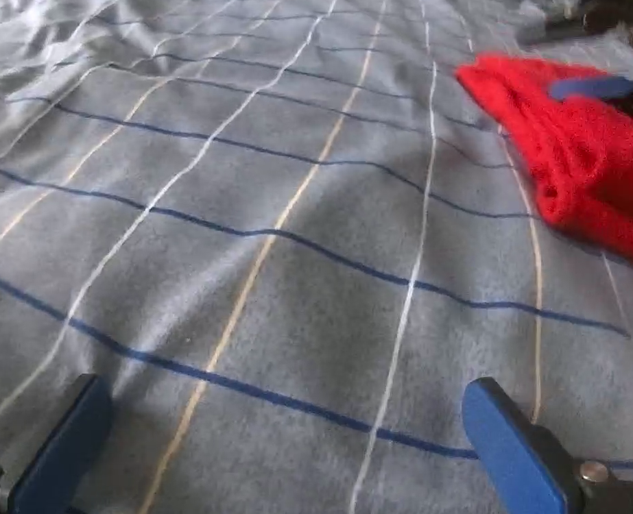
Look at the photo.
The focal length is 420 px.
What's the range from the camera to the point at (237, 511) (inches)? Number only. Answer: 3.3
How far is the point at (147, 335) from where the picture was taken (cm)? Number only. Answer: 11.0
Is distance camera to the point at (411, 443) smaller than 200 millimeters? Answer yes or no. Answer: Yes.
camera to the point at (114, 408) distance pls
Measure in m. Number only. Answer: 0.095
